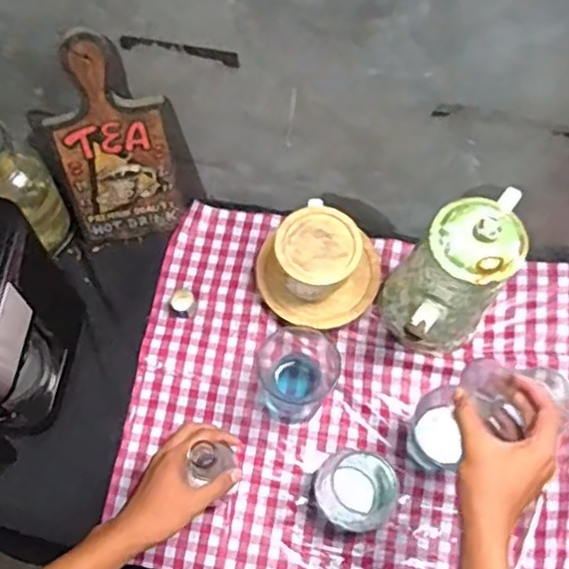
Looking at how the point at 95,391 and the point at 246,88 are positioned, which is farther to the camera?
the point at 95,391

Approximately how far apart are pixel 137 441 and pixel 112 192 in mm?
321

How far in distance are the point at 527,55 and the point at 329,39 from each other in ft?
0.59

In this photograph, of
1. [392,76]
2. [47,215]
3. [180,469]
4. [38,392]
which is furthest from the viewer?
[47,215]

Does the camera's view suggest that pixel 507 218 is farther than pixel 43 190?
No

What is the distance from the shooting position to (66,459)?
2.633ft

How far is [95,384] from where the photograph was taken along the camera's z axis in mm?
819

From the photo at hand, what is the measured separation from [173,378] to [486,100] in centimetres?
47.1

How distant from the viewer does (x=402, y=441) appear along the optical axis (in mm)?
792

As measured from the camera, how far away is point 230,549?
730 millimetres

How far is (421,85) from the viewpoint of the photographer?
68.3 centimetres

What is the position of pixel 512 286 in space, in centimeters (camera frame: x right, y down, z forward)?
(29.4, 0.8, 88.2)

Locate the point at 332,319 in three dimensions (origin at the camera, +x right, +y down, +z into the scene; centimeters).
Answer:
(5.8, 4.8, 82.8)

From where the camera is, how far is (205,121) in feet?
2.58

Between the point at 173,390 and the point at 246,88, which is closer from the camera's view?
the point at 246,88

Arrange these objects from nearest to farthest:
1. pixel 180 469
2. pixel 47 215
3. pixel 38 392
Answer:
pixel 180 469 → pixel 38 392 → pixel 47 215

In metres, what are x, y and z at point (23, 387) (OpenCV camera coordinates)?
(-0.314, 0.124, 0.732)

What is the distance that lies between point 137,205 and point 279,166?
0.19m

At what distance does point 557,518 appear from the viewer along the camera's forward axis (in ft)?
2.46

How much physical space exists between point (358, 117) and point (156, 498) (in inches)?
17.92

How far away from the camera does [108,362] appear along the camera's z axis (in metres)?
0.83

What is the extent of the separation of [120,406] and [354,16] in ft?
1.77

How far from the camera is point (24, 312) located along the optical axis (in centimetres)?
64.1
